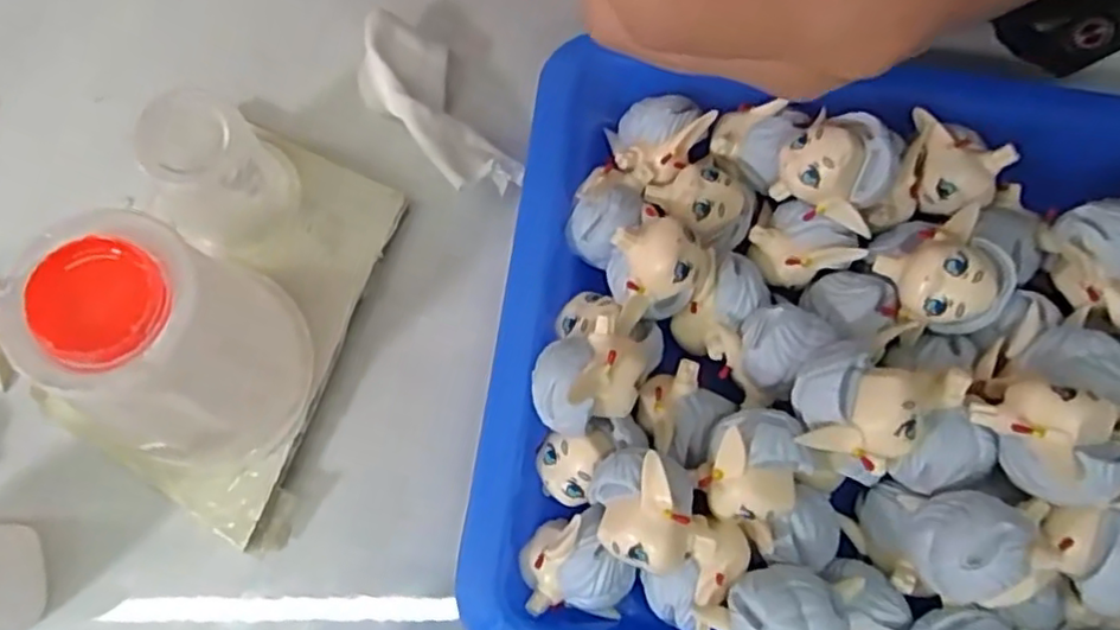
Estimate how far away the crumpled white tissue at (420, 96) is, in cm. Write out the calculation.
Endpoints: (364, 35), (521, 182)
Real span ≈ 6.4 cm
Span in pixels = √((521 − 364)² + (182 − 35)²) = 215 px
Focal length ≈ 750 px
Distance = focal length × real span ÷ span in pixels = 750 × 6.4 ÷ 215 = 22.3 cm
